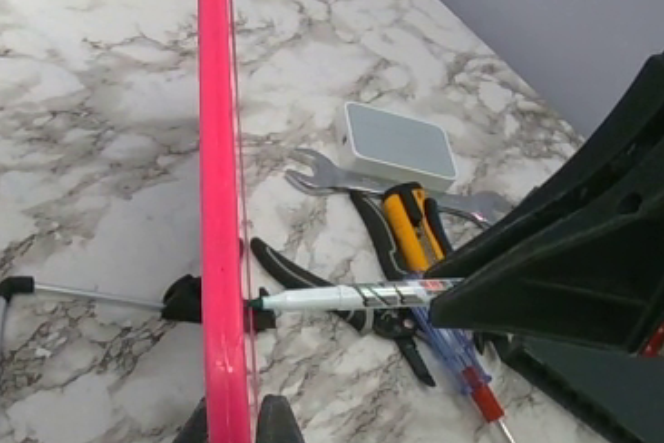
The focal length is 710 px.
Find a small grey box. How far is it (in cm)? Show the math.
Position in the image: (400, 149)
Edge pixels: (340, 132), (455, 165)
Apparent span = sqrt((455 - 340)^2 + (165 - 132)^2) = 120 px
True span: about 10.8 cm
Depth = focal length * true span / apparent span = 710 * 10.8 / 120 = 63.9 cm
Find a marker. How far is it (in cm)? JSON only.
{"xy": [390, 295], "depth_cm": 27.4}
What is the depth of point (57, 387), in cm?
40.1
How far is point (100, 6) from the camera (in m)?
0.60
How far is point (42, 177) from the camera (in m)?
0.48
